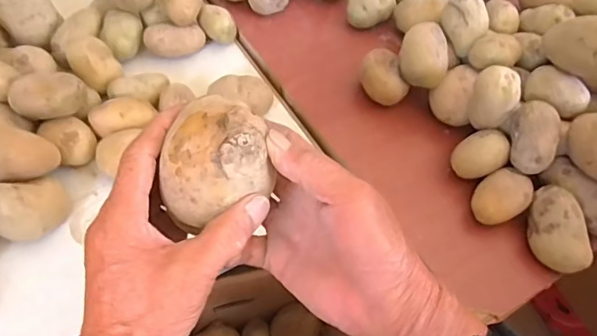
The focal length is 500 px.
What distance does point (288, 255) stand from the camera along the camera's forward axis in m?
0.339

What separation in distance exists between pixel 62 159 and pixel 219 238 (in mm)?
312

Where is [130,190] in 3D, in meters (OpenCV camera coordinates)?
(-0.098, 0.013, 0.296)

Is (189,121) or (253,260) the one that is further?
(253,260)

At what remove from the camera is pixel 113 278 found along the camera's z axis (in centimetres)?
27.7

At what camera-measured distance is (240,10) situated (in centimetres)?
68.3

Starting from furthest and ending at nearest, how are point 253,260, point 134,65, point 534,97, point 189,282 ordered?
point 134,65
point 534,97
point 253,260
point 189,282

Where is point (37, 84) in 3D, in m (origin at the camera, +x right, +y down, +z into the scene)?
(-0.262, -0.084, 0.506)

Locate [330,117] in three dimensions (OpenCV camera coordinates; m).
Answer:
(0.037, -0.058, 0.587)

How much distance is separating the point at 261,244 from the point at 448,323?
0.129 metres

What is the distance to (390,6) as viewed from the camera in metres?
0.661

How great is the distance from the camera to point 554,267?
1.600ft

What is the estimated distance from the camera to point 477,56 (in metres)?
0.567

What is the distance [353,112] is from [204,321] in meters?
0.366

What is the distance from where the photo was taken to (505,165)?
0.519m

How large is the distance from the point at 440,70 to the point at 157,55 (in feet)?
1.130

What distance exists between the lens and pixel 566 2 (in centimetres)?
64.3

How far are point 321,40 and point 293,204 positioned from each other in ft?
1.185

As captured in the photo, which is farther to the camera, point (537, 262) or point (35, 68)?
point (35, 68)

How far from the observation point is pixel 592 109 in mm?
583

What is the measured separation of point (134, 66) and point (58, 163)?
177mm

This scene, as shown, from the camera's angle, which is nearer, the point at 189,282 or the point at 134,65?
the point at 189,282

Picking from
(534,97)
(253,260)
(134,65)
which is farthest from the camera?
(134,65)
